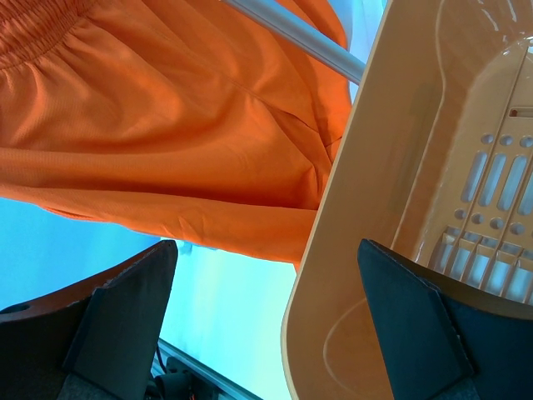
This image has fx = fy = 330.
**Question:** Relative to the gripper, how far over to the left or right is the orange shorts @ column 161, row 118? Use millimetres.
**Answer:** 102 to the left

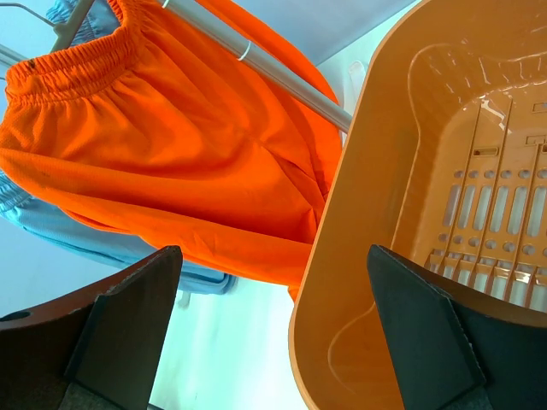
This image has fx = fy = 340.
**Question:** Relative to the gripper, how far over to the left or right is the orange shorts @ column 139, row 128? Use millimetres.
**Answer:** 143 to the left

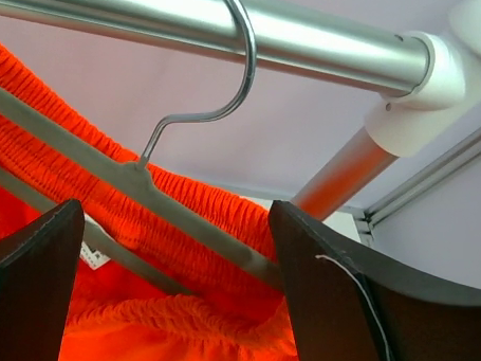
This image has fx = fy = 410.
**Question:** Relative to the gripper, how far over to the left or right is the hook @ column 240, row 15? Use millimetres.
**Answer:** 17 to the right

